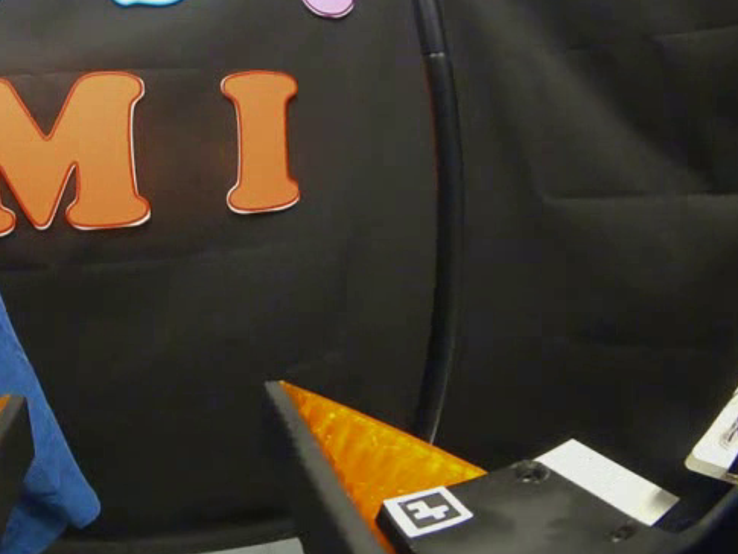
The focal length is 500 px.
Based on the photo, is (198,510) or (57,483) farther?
(198,510)

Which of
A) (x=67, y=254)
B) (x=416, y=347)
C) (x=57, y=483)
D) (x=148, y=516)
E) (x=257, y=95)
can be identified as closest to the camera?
(x=57, y=483)

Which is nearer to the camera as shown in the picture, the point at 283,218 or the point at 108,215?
the point at 108,215

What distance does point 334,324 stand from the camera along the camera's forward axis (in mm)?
1171

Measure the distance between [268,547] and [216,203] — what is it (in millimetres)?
1121

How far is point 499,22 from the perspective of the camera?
1124 millimetres

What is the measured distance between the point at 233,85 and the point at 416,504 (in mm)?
953

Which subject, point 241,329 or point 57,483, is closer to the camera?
point 57,483

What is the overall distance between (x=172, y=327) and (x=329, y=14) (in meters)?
0.862

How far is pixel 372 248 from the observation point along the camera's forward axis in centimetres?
118.8

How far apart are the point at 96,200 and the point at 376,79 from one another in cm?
73.1

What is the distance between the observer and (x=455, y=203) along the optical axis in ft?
0.997

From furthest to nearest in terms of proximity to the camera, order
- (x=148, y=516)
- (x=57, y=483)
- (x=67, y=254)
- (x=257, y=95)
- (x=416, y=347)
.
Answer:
(x=416, y=347) → (x=148, y=516) → (x=257, y=95) → (x=67, y=254) → (x=57, y=483)

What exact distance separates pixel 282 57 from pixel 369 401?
998 mm

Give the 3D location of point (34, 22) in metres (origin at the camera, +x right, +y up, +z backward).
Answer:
(-0.556, 0.520, -0.597)

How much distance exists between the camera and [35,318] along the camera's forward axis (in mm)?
744

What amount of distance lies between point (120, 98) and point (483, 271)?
1039 mm

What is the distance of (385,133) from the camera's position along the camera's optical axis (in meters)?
1.144

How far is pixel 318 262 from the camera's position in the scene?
3.603 ft

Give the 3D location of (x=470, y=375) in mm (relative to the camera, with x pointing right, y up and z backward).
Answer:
(326, -326, -1420)

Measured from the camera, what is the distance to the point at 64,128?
26.71 inches

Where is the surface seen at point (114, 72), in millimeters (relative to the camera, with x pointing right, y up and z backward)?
(-436, 422, -714)

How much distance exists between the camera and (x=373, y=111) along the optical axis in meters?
1.109
